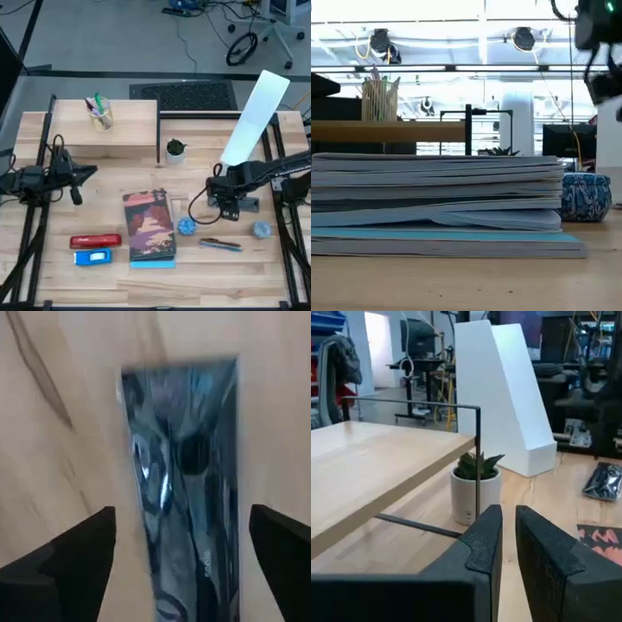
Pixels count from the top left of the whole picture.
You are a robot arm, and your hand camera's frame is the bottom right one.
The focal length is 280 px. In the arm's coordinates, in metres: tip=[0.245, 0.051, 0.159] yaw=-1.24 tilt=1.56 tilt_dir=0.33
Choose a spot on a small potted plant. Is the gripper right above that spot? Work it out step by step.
Small potted plant: pixel (470, 488)
Where the gripper would land: (507, 592)
Offset right in the picture ≈ -0.032 m
Offset up in the picture ≈ 0.265 m
Picture right, in the arm's axes = (cos(yaw), sin(yaw)) = (cos(-1.24), sin(-1.24)) = (0.325, -0.946)
Picture up, in the arm's axes = (-sin(yaw), cos(yaw)) = (0.946, 0.325)
Move = offset right × picture right + offset up × picture up = -0.032 × (0.325, -0.946) + 0.265 × (0.946, 0.325) = (0.240, 0.116) m
Goal = tip + move = (0.245, 0.051) + (0.240, 0.116) = (0.485, 0.167) m
Distance to move = √(0.240² + 0.116²) = 0.267 m
Lined up (within 0.02 m)? 0.267 ≥ 0.02, so no
